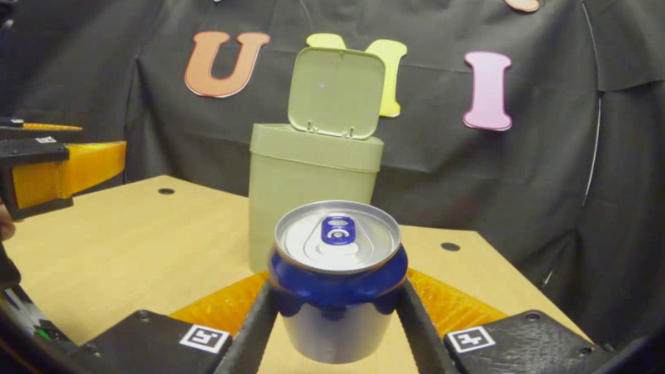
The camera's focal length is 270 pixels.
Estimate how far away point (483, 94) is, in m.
0.76
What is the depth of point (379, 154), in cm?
39.2
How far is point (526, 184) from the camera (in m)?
0.74
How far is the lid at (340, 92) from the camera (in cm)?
57.8
